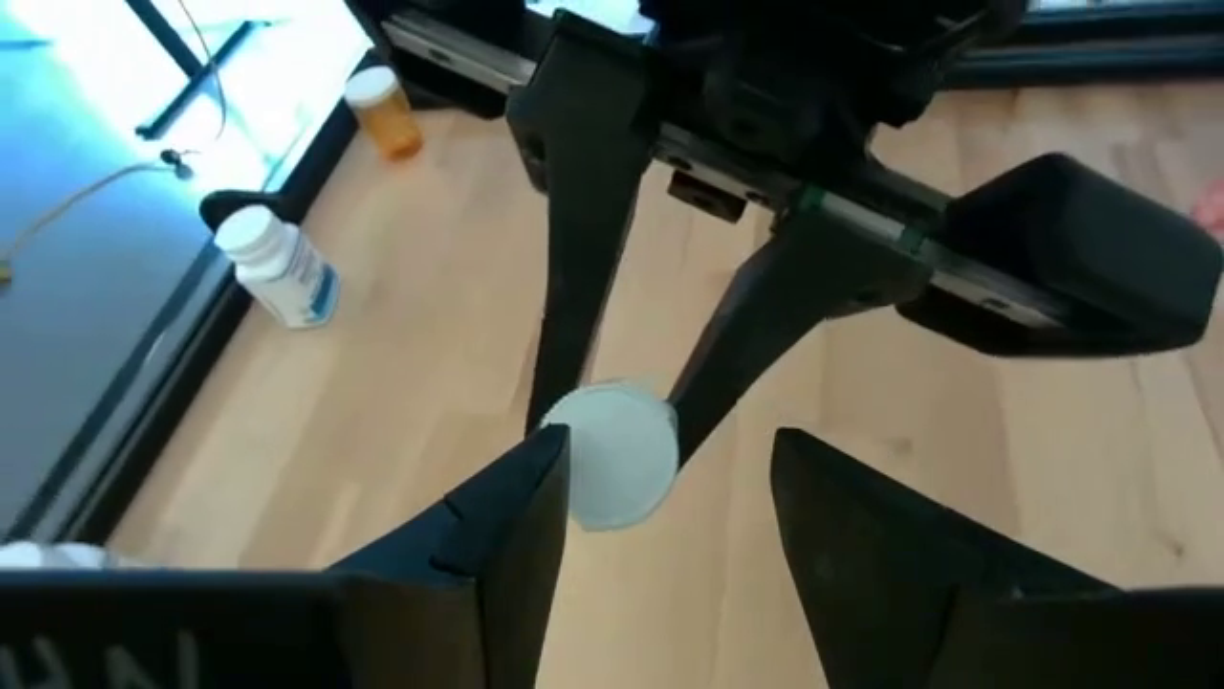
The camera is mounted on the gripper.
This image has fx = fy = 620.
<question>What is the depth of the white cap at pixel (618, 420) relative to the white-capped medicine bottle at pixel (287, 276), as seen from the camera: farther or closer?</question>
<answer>closer</answer>
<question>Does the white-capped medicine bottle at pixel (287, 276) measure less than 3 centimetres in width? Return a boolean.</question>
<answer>false</answer>
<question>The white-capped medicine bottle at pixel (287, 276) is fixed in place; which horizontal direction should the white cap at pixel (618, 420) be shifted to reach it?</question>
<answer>left</answer>
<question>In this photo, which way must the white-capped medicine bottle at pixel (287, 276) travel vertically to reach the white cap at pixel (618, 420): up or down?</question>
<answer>down</answer>
